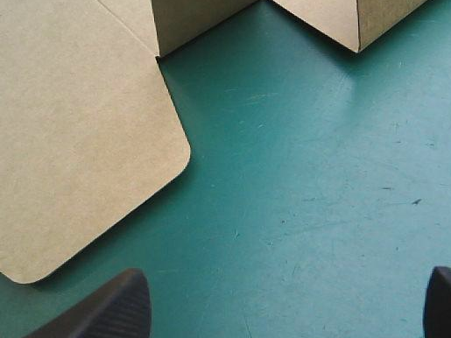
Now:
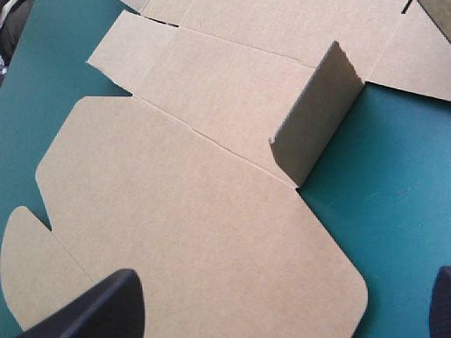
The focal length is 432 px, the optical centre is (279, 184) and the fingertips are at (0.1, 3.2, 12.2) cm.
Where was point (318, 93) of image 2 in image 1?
out of view
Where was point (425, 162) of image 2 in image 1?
[285, 79]
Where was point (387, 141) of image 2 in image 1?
[261, 51]
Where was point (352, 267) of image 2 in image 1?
[183, 137]
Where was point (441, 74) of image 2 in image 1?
[329, 14]
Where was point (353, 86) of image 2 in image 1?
out of view
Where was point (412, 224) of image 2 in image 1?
[253, 123]
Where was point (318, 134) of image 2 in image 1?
[196, 14]
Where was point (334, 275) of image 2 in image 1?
[162, 139]
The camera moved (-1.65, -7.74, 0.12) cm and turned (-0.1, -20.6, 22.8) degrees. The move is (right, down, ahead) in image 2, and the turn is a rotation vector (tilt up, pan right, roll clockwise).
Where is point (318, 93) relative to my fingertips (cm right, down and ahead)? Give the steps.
In image 1: out of view, so can't triangulate
Depth ≈ 30.0 cm
Right of the camera = (x − centre x) × depth / focal length = (318 − 279) × 30.0 / 432 = 2.7 cm
Down from the camera = (y − centre y) × depth / focal length = (93 − 184) × 30.0 / 432 = -6.3 cm
Offset = (right, down, depth) − fingertips = (2.7, -6.3, 30.0) − (0.1, 3.2, 12.2) = (2.6, -9.5, 17.8) cm
Is that point where the fingertips would close? no
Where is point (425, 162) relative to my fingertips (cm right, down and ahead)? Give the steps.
In image 1: (285, 79)
Lens distortion: small
Corrected for the turn = (285, 79) rotated by (0.1, 20.6, -22.8) degrees = (398, 47)
Parallax in y = 47 − 162 = -115 px
Pixels from centre = 47 − 184 = -137 px
Depth = (focal length × move down − pixels from centre × move ahead) / parallax = (432 × (-7.74) − (-137) × 0.12) / (-115) = (-3343.68 − (-16.44)) / (-115) = -3327.24 / (-115) = 28.9 cm
Right of the camera = (x − centre x) × depth / focal length = (425 − 279) × 28.9 / 432 = 9.8 cm
Down from the camera = (y − centre y) × depth / focal length = (162 − 184) × 28.9 / 432 = -1.5 cm
Offset = (right, down, depth) − fingertips = (9.8, -1.5, 28.9) − (0.1, 3.2, 12.2) = (9.7, -4.7, 16.7) cm
Is that point where the fingertips would close? no
